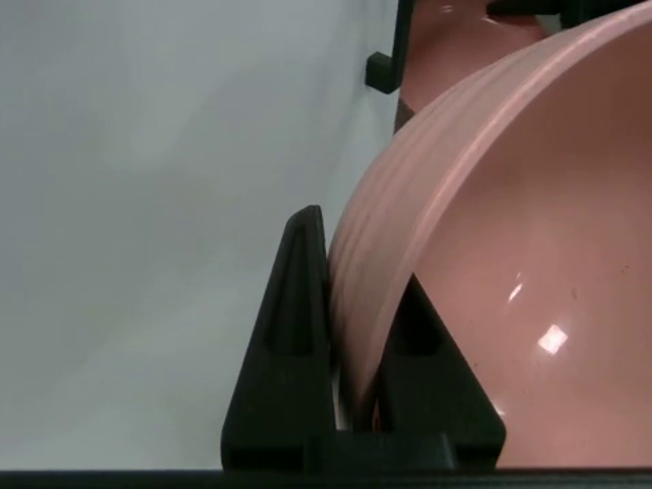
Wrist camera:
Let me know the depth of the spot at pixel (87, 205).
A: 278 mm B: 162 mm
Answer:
B
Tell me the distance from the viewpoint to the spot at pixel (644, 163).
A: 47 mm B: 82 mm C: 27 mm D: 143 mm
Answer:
D
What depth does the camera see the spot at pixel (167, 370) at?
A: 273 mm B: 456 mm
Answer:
A
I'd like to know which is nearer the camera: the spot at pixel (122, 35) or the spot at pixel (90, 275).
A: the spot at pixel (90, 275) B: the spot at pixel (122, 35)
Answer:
B
